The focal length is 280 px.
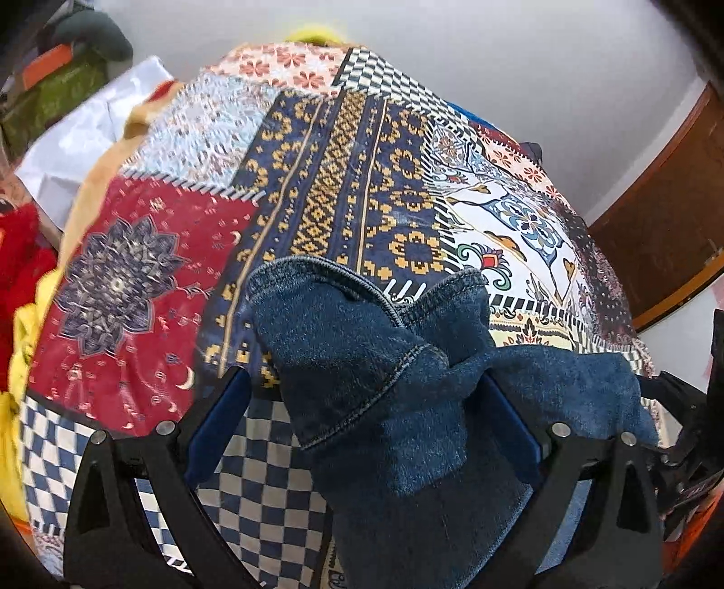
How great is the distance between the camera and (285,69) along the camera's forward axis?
0.865 feet

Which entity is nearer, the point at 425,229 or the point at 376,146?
the point at 425,229

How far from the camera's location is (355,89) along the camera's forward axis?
281 millimetres

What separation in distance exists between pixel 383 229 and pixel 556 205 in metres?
0.35

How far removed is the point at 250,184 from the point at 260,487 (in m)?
0.23

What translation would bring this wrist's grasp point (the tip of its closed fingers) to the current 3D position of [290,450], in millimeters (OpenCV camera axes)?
(-40, 53, 3)

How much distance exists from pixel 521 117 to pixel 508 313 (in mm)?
1410

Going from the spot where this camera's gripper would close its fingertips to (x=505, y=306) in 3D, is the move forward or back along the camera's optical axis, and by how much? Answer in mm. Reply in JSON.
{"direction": "forward", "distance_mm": 43}

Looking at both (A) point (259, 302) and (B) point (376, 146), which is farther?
(B) point (376, 146)

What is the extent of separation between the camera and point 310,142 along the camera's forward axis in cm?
24.5

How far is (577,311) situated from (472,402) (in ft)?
0.64

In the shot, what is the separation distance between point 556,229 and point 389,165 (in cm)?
20.6

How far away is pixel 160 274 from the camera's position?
0.524ft

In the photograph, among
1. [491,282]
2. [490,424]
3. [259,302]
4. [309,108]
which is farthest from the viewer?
[309,108]

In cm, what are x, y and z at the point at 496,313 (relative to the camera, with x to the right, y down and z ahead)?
(8.9, 1.5, 17.0)

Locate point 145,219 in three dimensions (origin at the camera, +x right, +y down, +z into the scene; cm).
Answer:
(-18.0, -5.9, 17.1)

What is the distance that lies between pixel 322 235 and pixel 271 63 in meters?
0.28

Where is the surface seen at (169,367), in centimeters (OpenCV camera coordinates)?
(-11.4, 4.5, 13.1)

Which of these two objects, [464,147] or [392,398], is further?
[464,147]

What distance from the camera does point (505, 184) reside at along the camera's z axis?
0.32 metres

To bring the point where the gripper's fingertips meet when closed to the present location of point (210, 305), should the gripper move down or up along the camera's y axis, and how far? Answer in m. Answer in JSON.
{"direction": "up", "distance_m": 0.026}

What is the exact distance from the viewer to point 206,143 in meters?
0.21

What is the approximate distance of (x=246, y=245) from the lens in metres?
0.18

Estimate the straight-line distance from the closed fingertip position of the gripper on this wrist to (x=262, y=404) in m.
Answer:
0.06

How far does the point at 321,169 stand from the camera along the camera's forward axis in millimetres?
238

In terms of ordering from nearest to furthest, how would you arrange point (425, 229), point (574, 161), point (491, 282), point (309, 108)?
point (491, 282)
point (425, 229)
point (309, 108)
point (574, 161)

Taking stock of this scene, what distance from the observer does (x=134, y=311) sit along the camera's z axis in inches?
5.46
